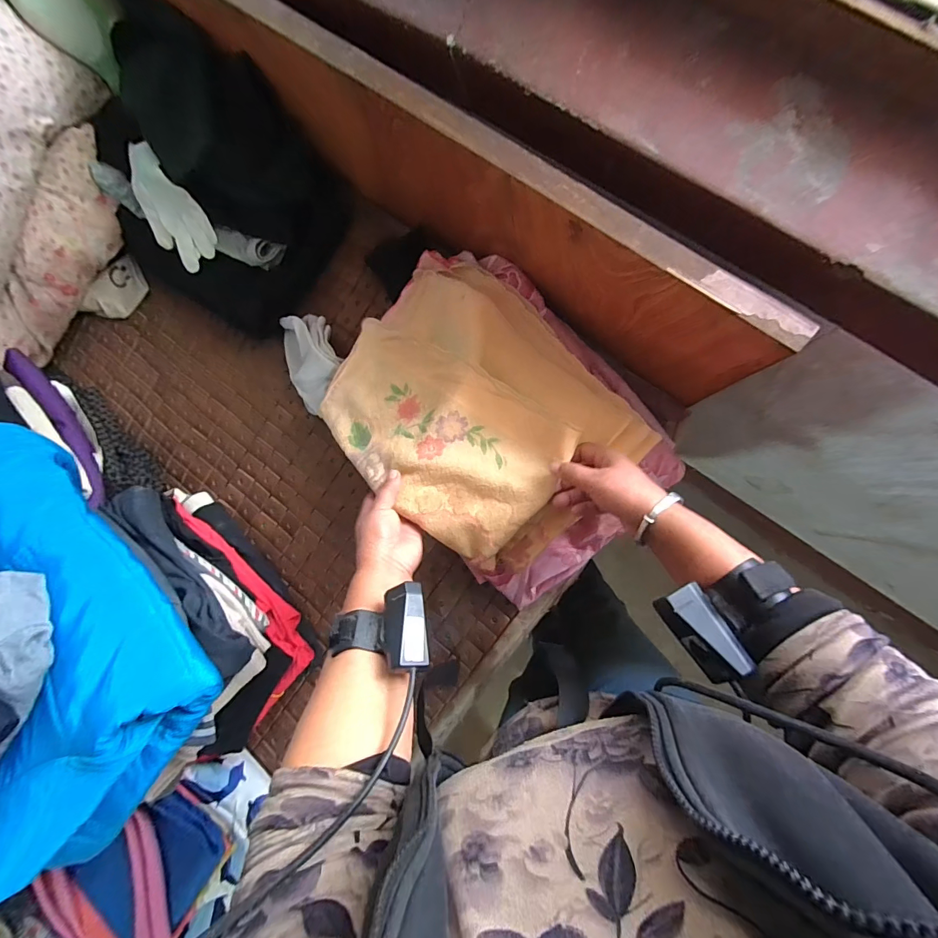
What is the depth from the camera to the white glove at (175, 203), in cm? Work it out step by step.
Opposite edges: (128, 152), (215, 255)
Physical size across the view ≈ 19.9 cm
Size in pixels = √((215 − 128)² + (255 − 152)²) = 135 px
Focal length ≈ 410 px
Depth = focal length × physical size / size in pixels = 410 × 19.9 / 135 = 60.4 cm
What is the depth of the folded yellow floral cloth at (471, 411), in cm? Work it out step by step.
Opposite edges: (366, 319), (570, 525)
Physical size across the view ≈ 35.6 cm
Size in pixels = √((570 − 366)² + (525 − 319)²) = 290 px
Depth = focal length × physical size / size in pixels = 410 × 35.6 / 290 = 50.3 cm
